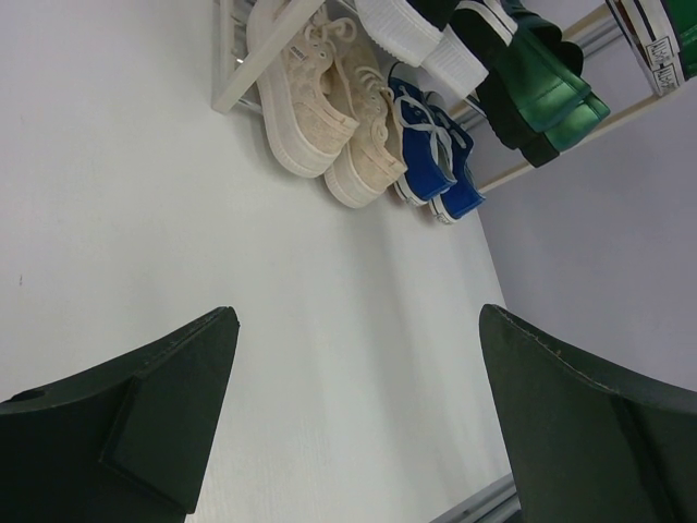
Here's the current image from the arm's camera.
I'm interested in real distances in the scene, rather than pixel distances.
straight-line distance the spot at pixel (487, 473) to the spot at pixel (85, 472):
637 millimetres
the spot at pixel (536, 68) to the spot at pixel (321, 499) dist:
512 millimetres
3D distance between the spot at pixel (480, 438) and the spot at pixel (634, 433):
612 millimetres
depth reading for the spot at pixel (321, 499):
401 millimetres
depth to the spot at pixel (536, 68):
480 millimetres
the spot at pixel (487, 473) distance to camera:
598 millimetres
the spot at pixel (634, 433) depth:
65 millimetres
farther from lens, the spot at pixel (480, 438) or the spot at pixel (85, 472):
the spot at pixel (480, 438)
